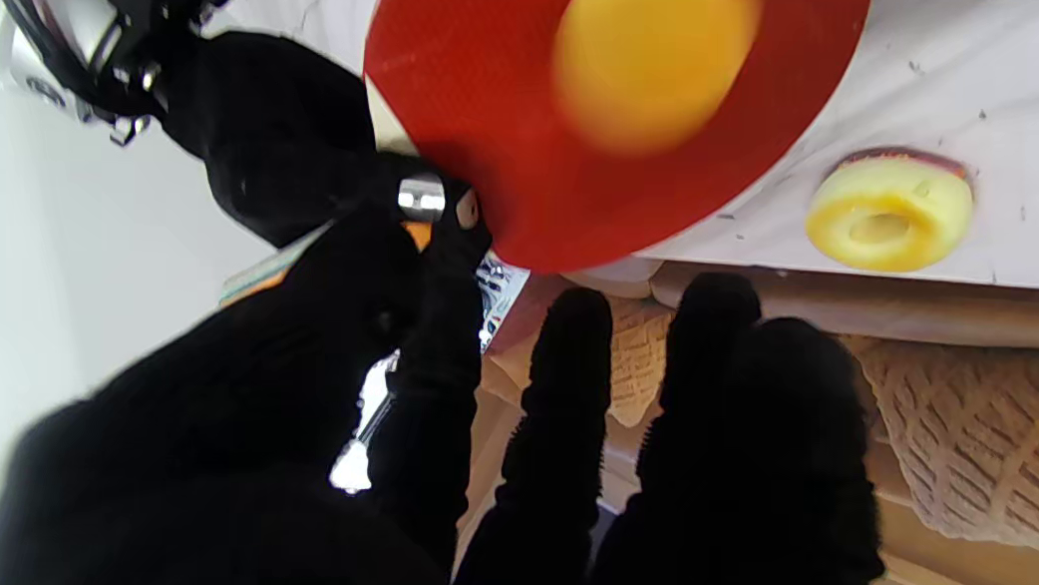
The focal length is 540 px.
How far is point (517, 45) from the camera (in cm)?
16.0
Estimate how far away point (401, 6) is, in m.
0.152
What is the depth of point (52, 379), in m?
0.799
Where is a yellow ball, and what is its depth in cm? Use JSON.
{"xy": [659, 26], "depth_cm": 15.9}
